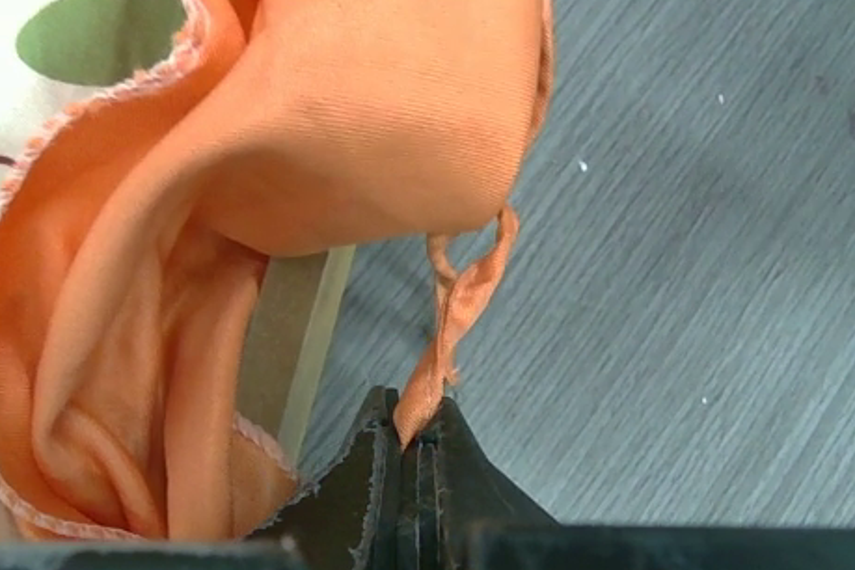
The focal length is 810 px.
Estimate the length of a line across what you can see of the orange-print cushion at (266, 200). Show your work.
Actual size ≈ 6.4 cm
Opposite edges: (1, 196), (504, 204)
Apparent size = √((504 - 1)² + (204 - 196)²) = 503 px
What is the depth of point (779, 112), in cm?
25.1
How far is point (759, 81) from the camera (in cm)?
25.2
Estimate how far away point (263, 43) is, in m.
0.095
